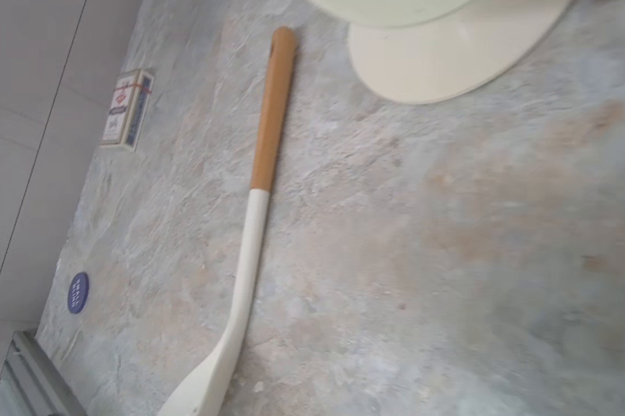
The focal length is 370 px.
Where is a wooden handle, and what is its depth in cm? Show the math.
Location: (281, 56)
Opposite edges: (260, 189), (286, 28)
Span in pixels = √((286 - 260)² + (189 - 28)²) = 163 px
Physical span ≈ 12.1 cm
Depth = focal length · physical span / span in pixels = 370 · 12.1 / 163 = 27.5 cm
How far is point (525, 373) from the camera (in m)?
0.170
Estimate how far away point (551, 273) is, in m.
0.172
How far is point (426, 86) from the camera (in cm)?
22.8
